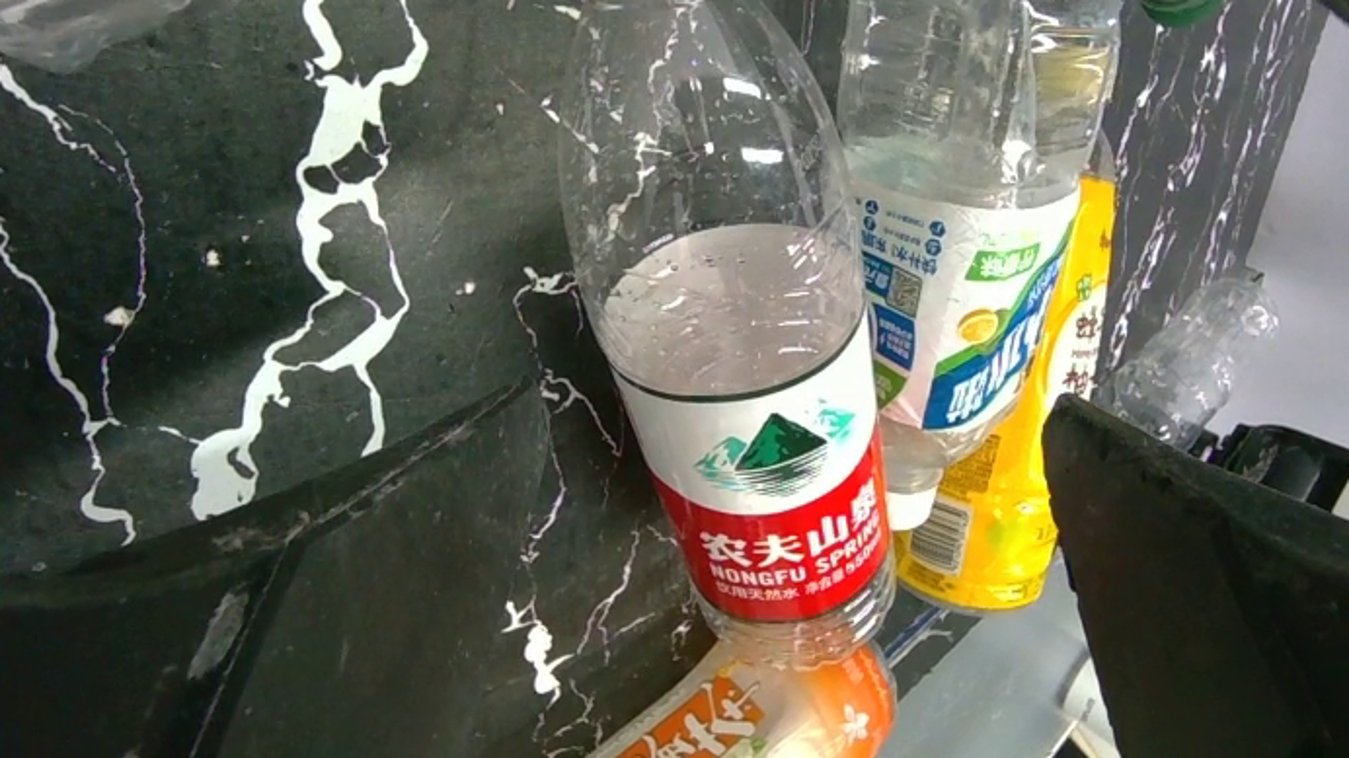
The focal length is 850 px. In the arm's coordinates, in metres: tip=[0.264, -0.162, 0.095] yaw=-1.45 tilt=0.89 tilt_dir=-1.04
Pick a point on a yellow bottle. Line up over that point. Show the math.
Yellow bottle: at (977, 552)
Going straight down, the gripper lands at: (682, 343)
Gap right in the image ≈ 0.122 m
Gap up in the image ≈ -0.155 m
Image right, in the arm's axes = (cos(yaw), sin(yaw)) = (cos(-1.45), sin(-1.45)) = (0.121, -0.993)
Image up, in the arm's axes = (-sin(yaw), cos(yaw)) = (0.993, 0.121)
Move = gap right · image right + gap up · image up = 0.122 · (0.121, -0.993) + (-0.155) · (0.993, 0.121) = (-0.139, -0.140) m
Target = tip + move = (0.264, -0.162) + (-0.139, -0.140) = (0.125, -0.302) m
Distance to move = √((-0.139)² + (-0.140)²) = 0.197 m
Lined up before moving (within 0.02 m)? 0.197 ≥ 0.02, so no
